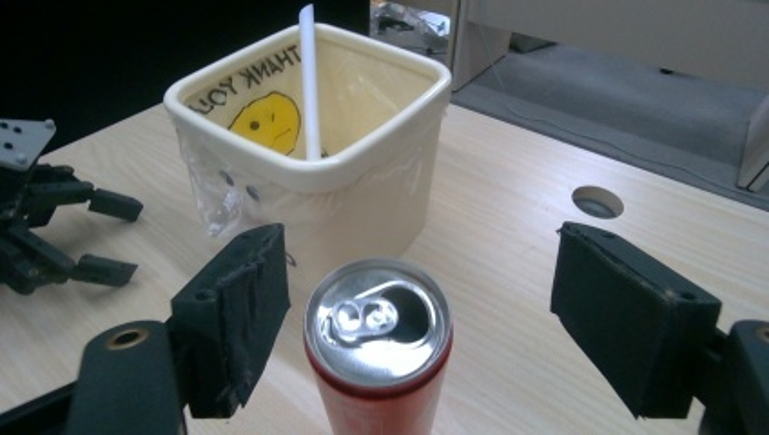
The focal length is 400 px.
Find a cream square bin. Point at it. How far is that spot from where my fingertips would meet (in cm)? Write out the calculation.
Where the fingertips would meet: at (415, 240), depth ≈ 11.2 cm
Cream square bin: at (345, 200), depth ≈ 23.1 cm
Ahead = object depth - fingertip depth = 23.1 - 11.2 = 11.9 cm
Right of the fingertips ≈ -3.1 cm
Down from the fingertips ≈ -1.6 cm
Total distance = sqrt(ahead^2 + right^2 + down^2) = sqrt(11.9^2 + (-3.1)^2 + (-1.6)^2) = 12.4 cm
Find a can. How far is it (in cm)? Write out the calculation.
Location: (378, 318)
Opposite edges: (305, 346), (450, 346)
Apparent size = 450 - 305 = 145 px
Physical size ≈ 5.1 cm
Distance from the camera = focal length * physical size / apparent size = 400 * 5.1 / 145 = 14.1 cm
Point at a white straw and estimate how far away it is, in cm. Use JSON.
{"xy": [316, 131], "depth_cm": 33.2}
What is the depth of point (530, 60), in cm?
211.5
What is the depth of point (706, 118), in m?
1.711
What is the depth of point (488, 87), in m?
1.905
